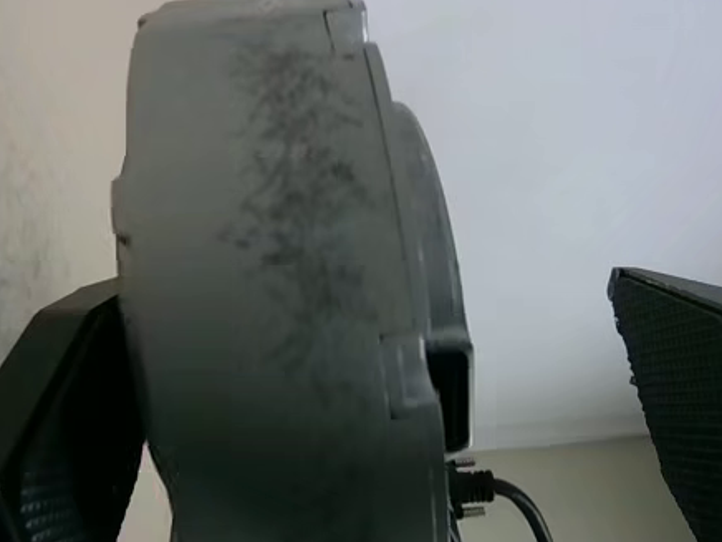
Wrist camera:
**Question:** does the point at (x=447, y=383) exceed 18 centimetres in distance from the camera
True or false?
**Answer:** False.

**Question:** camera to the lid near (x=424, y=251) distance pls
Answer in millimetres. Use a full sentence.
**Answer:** The lid near (x=424, y=251) lies at roughly 75 millimetres from the camera.

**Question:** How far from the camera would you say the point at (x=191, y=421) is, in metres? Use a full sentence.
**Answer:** The point at (x=191, y=421) is at a depth of 0.071 metres.

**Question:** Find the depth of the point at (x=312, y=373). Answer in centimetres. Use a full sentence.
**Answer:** From the lens, the point at (x=312, y=373) is about 7.0 centimetres away.

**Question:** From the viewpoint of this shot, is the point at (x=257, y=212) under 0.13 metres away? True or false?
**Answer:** True.

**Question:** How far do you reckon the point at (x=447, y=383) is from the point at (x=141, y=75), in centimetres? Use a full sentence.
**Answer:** Going straight from the point at (x=447, y=383) to the point at (x=141, y=75) covers 5.5 centimetres.

